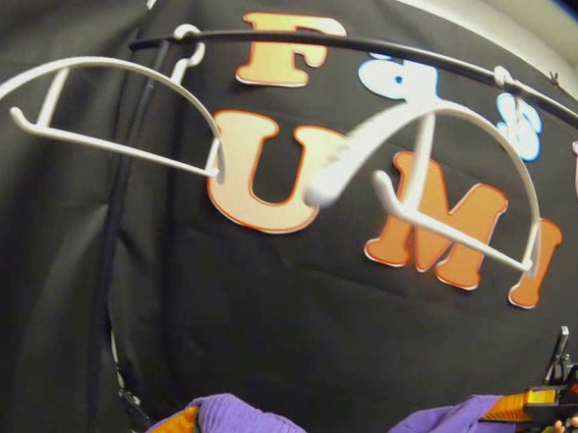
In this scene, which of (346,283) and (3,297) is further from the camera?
(346,283)

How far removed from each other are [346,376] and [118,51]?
1.243 meters

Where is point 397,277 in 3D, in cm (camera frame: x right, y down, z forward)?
(26.2, 15.1, 70.3)

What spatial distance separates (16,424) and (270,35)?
0.986 m

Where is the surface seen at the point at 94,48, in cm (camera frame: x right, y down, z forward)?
(-47.7, -56.0, 63.1)

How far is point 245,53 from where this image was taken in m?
0.790

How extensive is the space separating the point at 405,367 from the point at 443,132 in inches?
27.99

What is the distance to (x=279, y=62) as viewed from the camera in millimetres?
780

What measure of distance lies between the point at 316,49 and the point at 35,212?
0.856 metres

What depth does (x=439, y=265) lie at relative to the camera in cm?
71.1

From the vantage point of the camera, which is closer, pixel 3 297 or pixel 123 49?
pixel 3 297

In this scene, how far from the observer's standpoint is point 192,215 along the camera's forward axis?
75.6 cm

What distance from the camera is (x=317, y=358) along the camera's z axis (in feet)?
2.348

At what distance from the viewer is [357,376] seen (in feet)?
2.357

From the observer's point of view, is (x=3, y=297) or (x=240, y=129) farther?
(x=240, y=129)

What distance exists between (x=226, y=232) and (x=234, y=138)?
258 mm

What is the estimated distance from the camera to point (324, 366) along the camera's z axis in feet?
2.348

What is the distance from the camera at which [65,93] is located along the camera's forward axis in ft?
1.820

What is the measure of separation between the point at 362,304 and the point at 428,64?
0.605 meters

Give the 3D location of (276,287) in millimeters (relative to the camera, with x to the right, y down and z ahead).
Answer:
(-26, 188, 723)

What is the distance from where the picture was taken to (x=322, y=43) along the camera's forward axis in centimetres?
26.7
